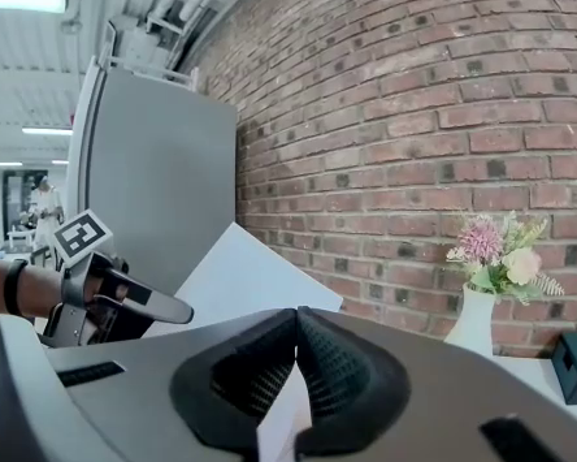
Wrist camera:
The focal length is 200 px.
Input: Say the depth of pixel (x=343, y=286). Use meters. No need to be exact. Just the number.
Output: 0.56
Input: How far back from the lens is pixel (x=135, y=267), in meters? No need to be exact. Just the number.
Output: 0.52
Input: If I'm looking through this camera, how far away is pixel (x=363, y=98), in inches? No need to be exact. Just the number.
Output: 18
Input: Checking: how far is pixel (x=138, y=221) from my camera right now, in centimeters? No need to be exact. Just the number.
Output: 52
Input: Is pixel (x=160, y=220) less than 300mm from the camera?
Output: no
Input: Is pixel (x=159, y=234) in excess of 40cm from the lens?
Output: yes
